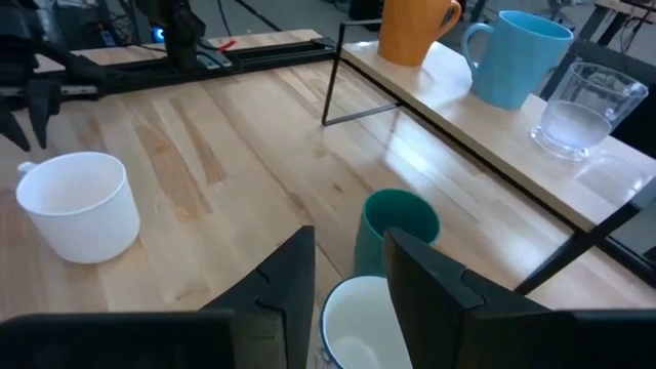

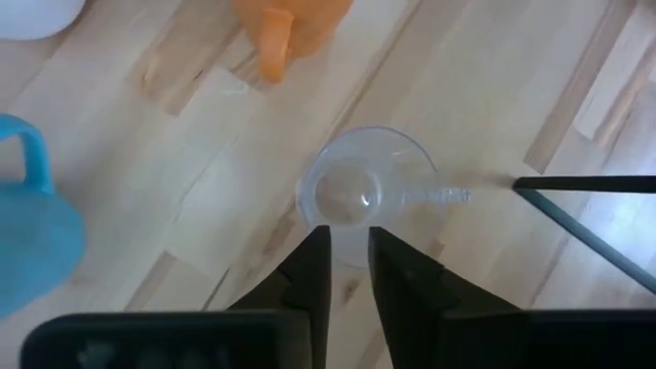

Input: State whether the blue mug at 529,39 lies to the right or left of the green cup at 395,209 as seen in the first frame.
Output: Right.
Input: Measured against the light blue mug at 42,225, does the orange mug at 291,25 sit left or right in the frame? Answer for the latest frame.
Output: Right.
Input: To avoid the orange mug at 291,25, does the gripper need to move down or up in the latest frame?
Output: Down.
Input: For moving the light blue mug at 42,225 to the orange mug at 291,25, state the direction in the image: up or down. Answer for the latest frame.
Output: Up.
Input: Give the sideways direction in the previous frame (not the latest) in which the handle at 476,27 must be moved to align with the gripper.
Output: Left.
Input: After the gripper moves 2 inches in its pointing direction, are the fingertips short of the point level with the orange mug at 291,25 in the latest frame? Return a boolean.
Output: True
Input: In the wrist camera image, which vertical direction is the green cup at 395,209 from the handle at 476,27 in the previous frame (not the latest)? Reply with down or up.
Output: Down.
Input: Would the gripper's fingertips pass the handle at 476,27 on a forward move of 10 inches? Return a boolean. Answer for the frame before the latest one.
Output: False
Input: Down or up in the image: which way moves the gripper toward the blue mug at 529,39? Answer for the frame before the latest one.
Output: Up.
